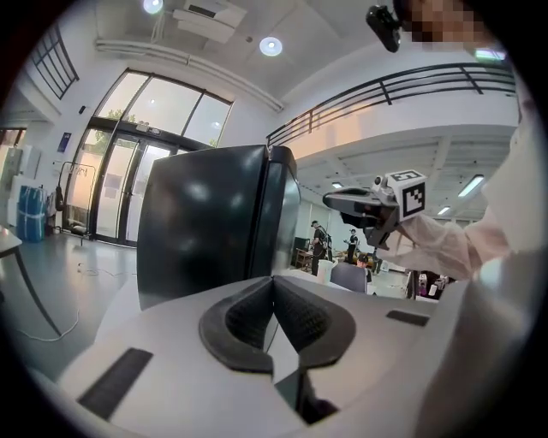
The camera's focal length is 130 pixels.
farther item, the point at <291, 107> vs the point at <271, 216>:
the point at <291, 107>
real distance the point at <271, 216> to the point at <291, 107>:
4.33 metres
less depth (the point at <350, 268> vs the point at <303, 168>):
the point at <350, 268>
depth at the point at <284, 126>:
3.00 metres
